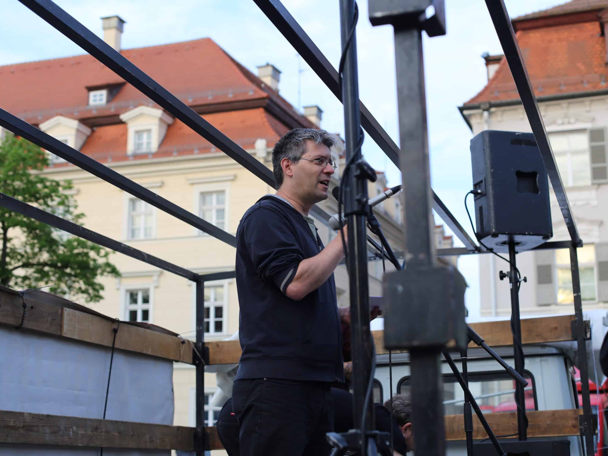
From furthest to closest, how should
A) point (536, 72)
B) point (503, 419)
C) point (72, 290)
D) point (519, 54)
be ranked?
point (536, 72)
point (72, 290)
point (503, 419)
point (519, 54)

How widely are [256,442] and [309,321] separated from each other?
42 cm

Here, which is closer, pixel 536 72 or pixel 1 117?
pixel 1 117

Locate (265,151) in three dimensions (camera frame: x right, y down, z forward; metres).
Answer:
(-1.19, -2.37, 22.97)

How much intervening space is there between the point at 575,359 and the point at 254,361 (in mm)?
2819

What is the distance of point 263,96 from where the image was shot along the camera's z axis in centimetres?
2458

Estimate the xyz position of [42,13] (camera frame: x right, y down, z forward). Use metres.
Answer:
(-0.81, -0.66, 2.29)

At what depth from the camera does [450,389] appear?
6.72 metres

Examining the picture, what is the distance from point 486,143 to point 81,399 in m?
2.41

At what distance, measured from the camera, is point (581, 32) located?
22.0 meters

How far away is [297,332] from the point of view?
7.79 feet

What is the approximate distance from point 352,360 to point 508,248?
8.44 feet

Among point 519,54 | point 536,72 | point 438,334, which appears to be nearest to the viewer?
point 438,334

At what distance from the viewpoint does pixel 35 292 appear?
325 centimetres

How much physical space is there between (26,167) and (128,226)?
6.93 m

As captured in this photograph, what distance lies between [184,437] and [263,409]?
2071 millimetres

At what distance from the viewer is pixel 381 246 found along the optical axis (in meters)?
2.44

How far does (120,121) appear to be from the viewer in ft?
85.8

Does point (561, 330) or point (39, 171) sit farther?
point (39, 171)

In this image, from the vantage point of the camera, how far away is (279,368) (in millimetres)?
2331

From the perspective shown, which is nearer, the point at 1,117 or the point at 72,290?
the point at 1,117

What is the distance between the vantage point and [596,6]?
71.4 feet

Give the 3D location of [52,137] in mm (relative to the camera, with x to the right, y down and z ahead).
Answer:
(-1032, -369, 3034)
